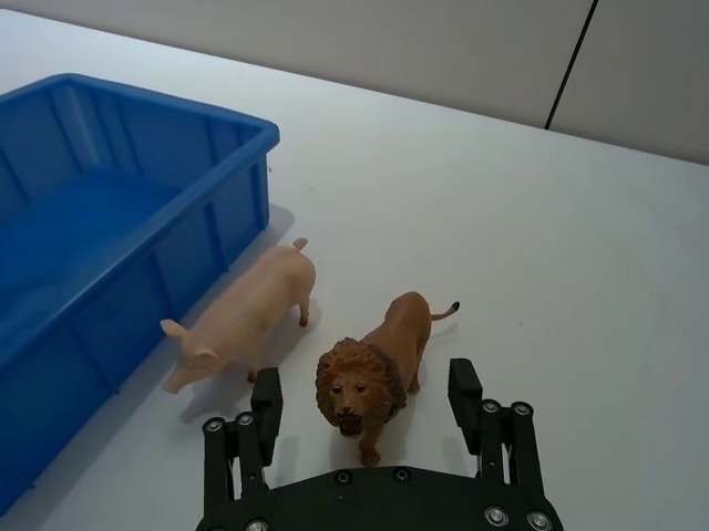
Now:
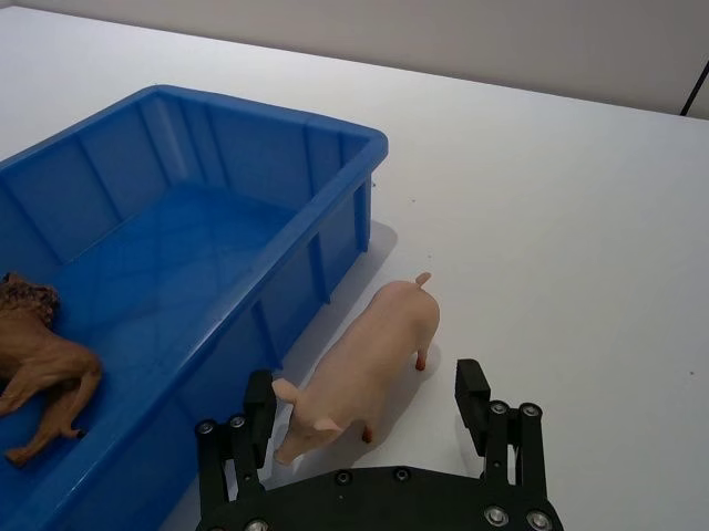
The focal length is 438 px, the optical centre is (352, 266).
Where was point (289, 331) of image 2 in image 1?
[187, 293]
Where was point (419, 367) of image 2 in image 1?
[302, 324]
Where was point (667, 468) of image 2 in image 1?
[492, 391]
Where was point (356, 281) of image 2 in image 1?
[253, 255]
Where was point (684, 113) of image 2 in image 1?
[546, 127]
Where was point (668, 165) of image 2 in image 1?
[528, 166]
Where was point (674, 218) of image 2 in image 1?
[526, 208]
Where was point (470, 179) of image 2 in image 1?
[363, 173]
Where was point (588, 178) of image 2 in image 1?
[463, 175]
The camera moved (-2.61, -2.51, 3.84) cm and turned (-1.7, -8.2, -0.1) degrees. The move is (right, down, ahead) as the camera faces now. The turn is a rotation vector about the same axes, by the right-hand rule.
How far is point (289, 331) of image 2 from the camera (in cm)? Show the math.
Match in image 1: (187, 293)
Lens distortion: small
Corrected for the turn = (187, 293) rotated by (1.7, 8.2, 0.1) degrees = (256, 279)
Disparity in y = 279 - 331 = -52 px
Pixels from centre = 279 - 266 = 13 px
Depth = (focal length * move down - pixels from centre * move ahead) / disparity = (438 * (-2.51) - 13 * 3.84) / (-52) = (-1099.38 - 49.92) / (-52) = -1149.3 / (-52) = 22.1 cm
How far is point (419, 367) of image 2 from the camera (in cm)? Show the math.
Match in image 1: (302, 324)
Lens distortion: small
Corrected for the turn = (302, 324) rotated by (1.7, 8.2, 0.1) degrees = (365, 310)
Disparity in y = 310 - 367 = -57 px
Pixels from centre = 310 - 266 = 44 px
Depth = (focal length * move down - pixels from centre * move ahead) / disparity = (438 * (-2.51) - 44 * 3.84) / (-57) = (-1099.38 - 168.96) / (-57) = -1268.34 / (-57) = 22.3 cm
